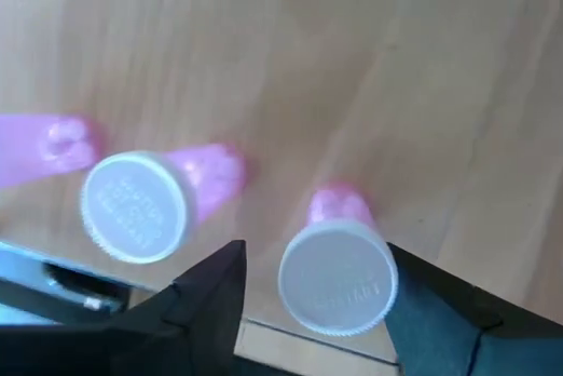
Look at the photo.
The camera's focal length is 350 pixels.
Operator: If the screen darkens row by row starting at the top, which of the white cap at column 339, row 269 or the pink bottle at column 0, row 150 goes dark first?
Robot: the pink bottle
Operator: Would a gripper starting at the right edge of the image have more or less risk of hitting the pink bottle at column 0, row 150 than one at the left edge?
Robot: less
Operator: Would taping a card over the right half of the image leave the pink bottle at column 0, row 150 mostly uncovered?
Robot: yes
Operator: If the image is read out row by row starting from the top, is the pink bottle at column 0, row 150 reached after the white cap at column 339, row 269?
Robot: no
